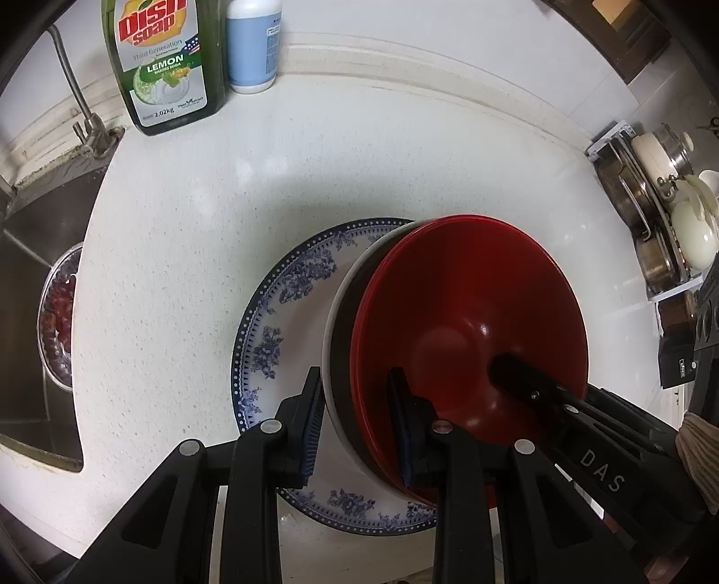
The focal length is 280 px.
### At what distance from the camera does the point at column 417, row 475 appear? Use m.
0.064 metres

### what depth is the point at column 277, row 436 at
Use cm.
7.2 centimetres

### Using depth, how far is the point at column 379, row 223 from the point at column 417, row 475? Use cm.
16.0 centimetres

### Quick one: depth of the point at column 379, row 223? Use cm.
18.6 centimetres

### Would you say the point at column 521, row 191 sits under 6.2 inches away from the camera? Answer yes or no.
no

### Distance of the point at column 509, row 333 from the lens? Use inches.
5.5 inches

